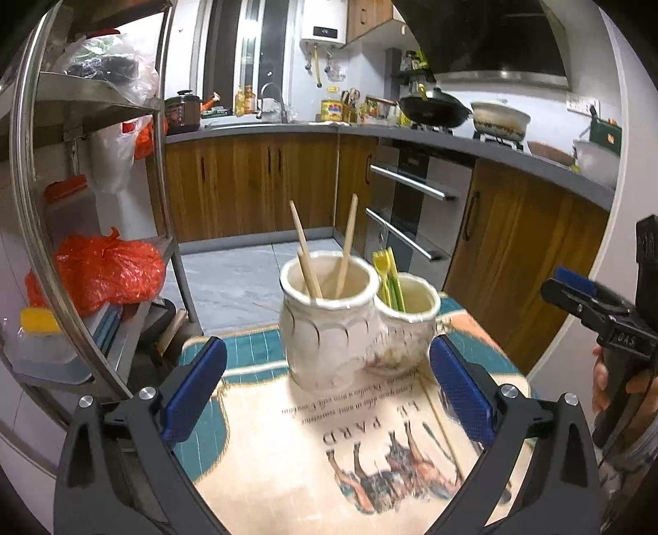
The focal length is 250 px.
The distance between the lens and the surface at (492, 141) is 0.70 m.
Looking through the camera, the surface at (374, 55) is about 1.40 m away.
Of the surface at (334, 209) and the surface at (186, 107), nearest the camera position is the surface at (186, 107).
